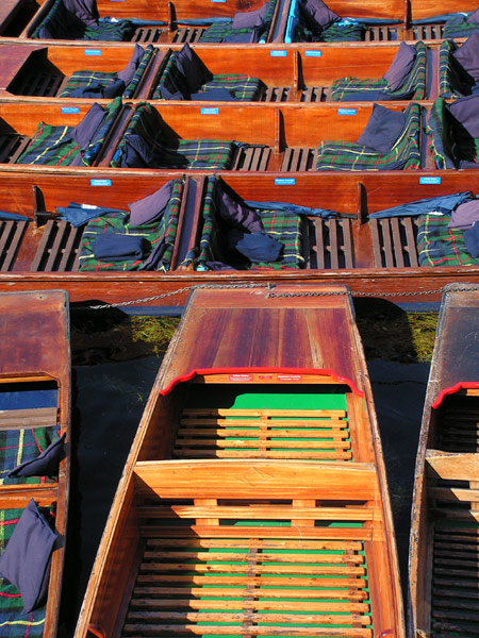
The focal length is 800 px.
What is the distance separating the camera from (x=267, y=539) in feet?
19.7

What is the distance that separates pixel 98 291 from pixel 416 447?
3565 millimetres

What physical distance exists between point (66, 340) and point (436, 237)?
13.7ft

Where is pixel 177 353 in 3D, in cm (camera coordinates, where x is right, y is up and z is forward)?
(-54, -30, 691)

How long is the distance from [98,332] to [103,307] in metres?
0.42

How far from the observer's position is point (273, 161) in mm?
10477

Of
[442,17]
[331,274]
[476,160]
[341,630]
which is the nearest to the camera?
[341,630]

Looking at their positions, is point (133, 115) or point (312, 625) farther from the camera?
point (133, 115)

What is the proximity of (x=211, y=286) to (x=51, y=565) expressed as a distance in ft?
10.4

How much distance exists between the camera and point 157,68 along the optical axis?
11430 mm

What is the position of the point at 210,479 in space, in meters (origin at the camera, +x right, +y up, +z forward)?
(-0.22, -1.18, 5.87)

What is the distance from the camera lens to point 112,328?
28.5 feet

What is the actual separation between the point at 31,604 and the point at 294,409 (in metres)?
2.69

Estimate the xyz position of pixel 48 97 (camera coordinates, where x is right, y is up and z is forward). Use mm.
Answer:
(-2685, 3119, 11195)

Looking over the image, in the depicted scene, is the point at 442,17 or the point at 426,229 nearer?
the point at 426,229

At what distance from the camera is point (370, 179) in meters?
8.96

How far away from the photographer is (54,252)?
902 cm

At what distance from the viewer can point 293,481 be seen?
231 inches

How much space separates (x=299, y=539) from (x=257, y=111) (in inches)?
244

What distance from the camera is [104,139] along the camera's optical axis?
9.80 m

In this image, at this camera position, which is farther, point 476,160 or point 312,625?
point 476,160

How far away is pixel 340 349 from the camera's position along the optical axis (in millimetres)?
6836

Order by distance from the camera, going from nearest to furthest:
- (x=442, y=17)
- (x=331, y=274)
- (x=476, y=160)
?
(x=331, y=274), (x=476, y=160), (x=442, y=17)
